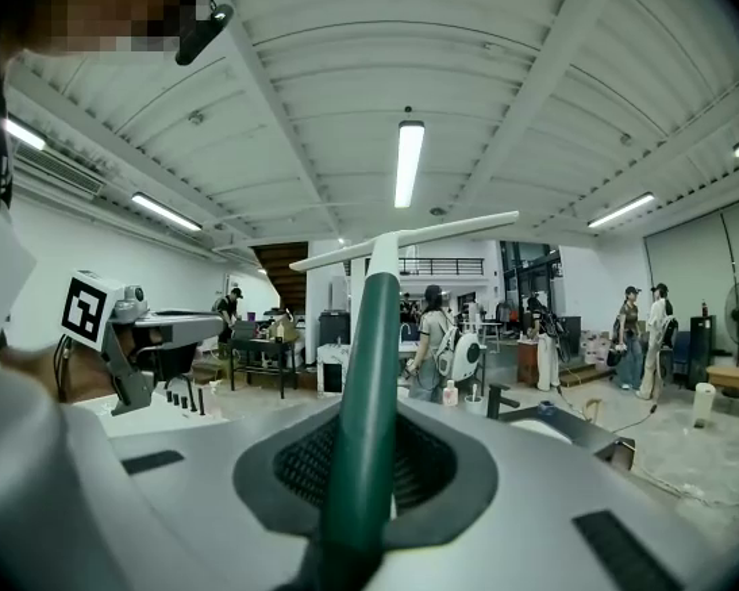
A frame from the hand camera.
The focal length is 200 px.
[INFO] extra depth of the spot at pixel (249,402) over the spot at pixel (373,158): 0.58 meters
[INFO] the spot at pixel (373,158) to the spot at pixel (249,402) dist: 3.57 meters
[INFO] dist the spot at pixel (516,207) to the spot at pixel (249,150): 3.73 meters
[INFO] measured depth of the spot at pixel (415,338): 3.53 meters
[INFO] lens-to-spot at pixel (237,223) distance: 3.10 meters
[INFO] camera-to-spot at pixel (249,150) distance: 1.66 meters
